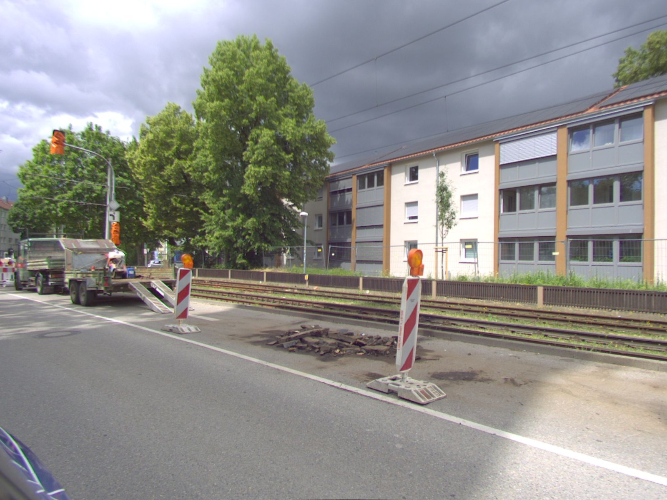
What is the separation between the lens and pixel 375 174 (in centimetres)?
3075

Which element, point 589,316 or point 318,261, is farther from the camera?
point 318,261

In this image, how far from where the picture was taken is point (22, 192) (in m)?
40.8

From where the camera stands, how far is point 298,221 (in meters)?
32.0

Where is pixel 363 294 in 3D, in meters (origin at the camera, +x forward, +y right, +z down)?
(17.14, 1.27, 1.80)

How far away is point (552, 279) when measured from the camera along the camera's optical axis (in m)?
14.6

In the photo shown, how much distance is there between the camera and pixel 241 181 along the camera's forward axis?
32.2 m

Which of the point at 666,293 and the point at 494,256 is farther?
the point at 494,256

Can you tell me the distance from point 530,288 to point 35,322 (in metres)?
13.5

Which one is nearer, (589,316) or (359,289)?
(589,316)

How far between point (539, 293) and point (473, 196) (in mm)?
12674

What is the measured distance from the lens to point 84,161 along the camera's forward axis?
41.6 metres

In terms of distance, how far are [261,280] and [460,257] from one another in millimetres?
12017

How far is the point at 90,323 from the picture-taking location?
970cm

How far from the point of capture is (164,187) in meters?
34.4

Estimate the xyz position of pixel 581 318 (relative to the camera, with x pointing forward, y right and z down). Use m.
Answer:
(10.94, 6.71, 1.81)

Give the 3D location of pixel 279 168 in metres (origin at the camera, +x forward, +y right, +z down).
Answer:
(29.53, -3.78, -5.56)

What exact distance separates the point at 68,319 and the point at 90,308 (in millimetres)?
2668

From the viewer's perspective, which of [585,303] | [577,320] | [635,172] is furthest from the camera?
[635,172]

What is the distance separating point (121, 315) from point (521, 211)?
18864 millimetres

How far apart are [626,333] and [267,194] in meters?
26.1

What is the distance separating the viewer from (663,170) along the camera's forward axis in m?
16.8

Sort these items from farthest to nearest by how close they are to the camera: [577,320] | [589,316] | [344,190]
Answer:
1. [344,190]
2. [589,316]
3. [577,320]
